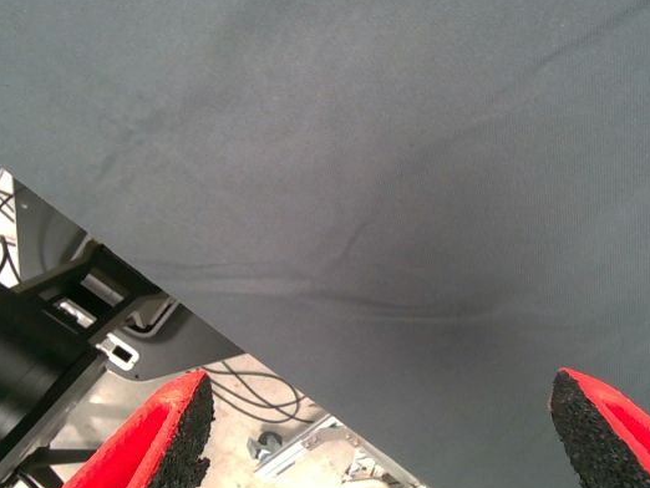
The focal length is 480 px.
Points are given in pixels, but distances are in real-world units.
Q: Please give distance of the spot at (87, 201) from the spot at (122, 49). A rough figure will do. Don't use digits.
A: eight centimetres
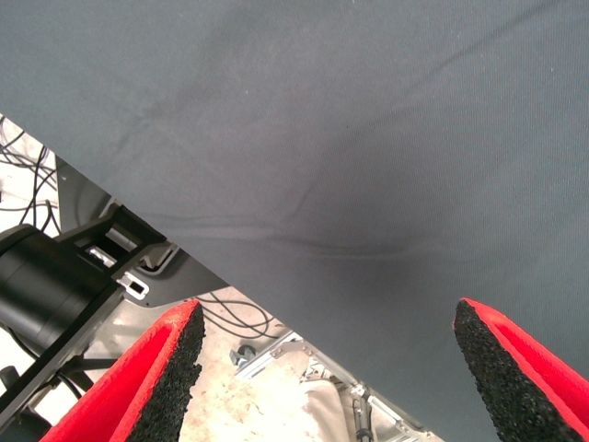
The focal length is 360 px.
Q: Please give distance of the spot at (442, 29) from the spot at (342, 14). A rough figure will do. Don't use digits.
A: five centimetres
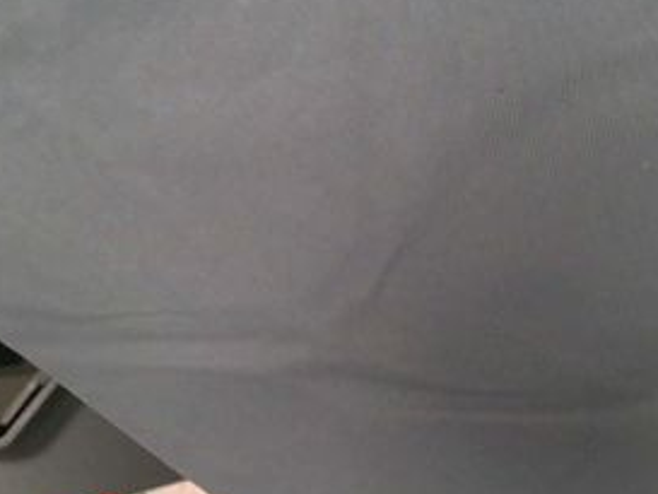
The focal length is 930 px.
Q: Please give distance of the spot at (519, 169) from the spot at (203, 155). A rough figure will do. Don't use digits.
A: eight centimetres
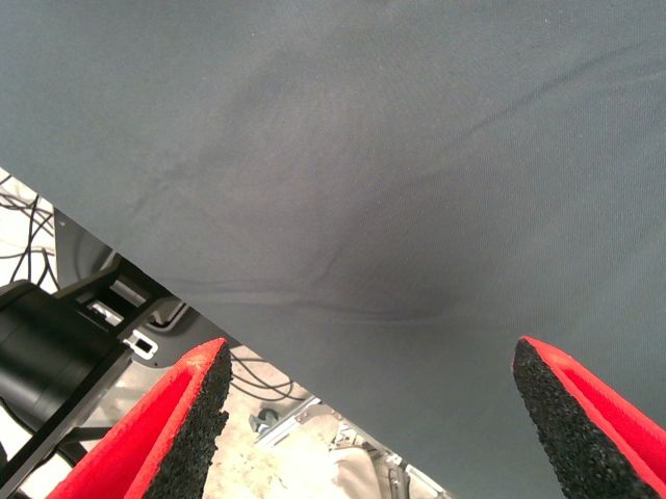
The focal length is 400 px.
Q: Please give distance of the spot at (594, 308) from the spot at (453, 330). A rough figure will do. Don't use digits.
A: nine centimetres
